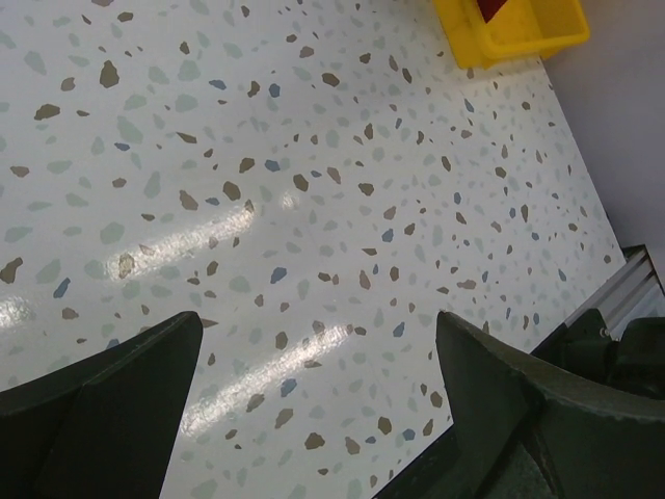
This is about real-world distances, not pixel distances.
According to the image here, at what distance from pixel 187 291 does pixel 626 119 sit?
68.8 cm

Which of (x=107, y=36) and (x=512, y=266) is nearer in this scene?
(x=107, y=36)

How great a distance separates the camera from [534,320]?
53.6 cm

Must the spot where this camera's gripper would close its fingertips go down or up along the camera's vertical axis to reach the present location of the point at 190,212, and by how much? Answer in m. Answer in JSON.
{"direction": "up", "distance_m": 0.060}

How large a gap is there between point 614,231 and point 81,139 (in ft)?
2.602

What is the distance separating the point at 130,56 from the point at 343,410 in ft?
1.228

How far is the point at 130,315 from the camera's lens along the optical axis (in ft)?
1.045

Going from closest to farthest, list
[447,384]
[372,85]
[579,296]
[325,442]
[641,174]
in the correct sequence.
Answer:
1. [447,384]
2. [325,442]
3. [372,85]
4. [579,296]
5. [641,174]

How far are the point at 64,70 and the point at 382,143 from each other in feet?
1.008

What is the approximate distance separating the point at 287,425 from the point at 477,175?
1.257ft

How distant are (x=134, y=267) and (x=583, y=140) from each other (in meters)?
0.712

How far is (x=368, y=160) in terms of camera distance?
451mm

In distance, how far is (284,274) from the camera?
1.261 feet

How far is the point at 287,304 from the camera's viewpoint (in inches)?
14.99

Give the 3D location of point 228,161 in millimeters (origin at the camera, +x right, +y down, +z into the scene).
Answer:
(-103, -85, 376)

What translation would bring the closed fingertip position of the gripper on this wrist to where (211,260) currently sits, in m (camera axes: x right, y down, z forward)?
(-0.104, -0.018, 0.206)

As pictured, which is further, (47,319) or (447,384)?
(47,319)

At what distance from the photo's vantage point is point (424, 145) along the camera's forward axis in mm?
495

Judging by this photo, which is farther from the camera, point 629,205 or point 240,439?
point 629,205

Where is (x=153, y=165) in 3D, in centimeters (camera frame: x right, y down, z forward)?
(-15.9, -7.4, 34.4)

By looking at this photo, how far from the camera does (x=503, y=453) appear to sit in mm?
90

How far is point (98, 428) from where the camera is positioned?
8.3 centimetres

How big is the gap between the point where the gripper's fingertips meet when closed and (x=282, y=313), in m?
0.235

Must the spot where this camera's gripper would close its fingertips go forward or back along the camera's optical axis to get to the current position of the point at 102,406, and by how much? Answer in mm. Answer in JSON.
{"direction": "back", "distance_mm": 63}

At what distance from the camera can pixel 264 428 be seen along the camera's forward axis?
0.352 metres

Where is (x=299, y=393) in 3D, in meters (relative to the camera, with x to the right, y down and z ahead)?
(-0.036, 0.129, 0.372)

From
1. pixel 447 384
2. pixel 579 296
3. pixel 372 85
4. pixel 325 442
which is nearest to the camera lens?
pixel 447 384
